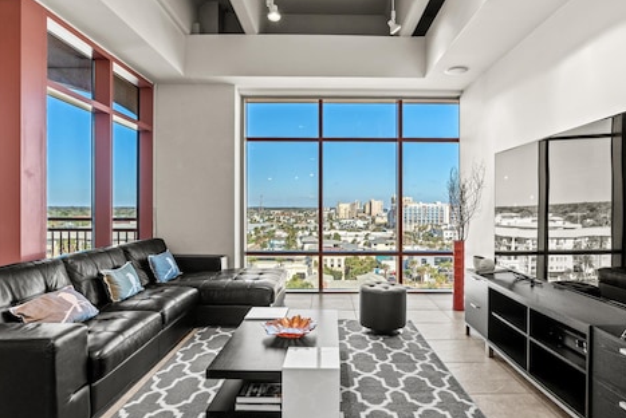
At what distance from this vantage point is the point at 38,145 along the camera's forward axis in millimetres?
3324

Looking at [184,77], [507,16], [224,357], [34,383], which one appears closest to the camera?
[34,383]

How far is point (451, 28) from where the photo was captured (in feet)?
13.2

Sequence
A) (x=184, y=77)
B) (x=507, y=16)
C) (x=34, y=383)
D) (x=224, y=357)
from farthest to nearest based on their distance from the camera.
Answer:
(x=184, y=77) → (x=507, y=16) → (x=224, y=357) → (x=34, y=383)

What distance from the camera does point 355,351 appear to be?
3.56 metres

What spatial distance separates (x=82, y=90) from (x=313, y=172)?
9.82ft

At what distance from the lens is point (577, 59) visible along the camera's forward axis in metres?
2.99

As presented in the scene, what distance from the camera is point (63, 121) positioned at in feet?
13.1

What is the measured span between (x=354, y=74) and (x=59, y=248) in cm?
386

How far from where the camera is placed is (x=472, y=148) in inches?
210

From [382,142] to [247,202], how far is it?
2189mm

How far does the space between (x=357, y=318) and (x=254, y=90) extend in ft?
11.2

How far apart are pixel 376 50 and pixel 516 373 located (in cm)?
388

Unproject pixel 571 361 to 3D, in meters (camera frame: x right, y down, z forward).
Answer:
(1.51, 0.88, 2.31)

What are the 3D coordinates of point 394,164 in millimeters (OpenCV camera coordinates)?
(1217, -666, 5954)

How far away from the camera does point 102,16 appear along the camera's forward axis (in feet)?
11.8

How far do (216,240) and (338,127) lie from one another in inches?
92.7

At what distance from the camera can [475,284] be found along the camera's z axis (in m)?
3.77

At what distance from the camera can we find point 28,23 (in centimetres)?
320

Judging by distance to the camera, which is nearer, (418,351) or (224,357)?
(224,357)

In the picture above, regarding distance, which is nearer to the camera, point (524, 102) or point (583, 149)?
point (583, 149)

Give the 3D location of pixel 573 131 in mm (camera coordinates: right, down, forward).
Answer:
(1672, -496, 2536)

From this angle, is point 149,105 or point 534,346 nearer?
point 534,346
